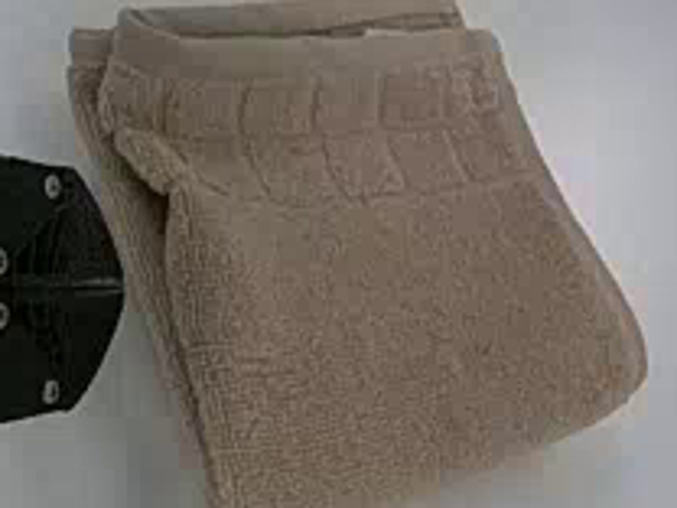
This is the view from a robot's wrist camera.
[request] Which one is less deep in the scene, point x=47, y=490 or point x=574, y=21?
[reply] Point x=47, y=490 is nearer.
[request] Which sits in front relative to the camera, point x=483, y=428 or point x=509, y=43?
[reply] Pretty sure it's point x=483, y=428.
[request] What's the distance from my viewpoint to point x=21, y=473?
[reply] Roughly 220 mm from the viewpoint.
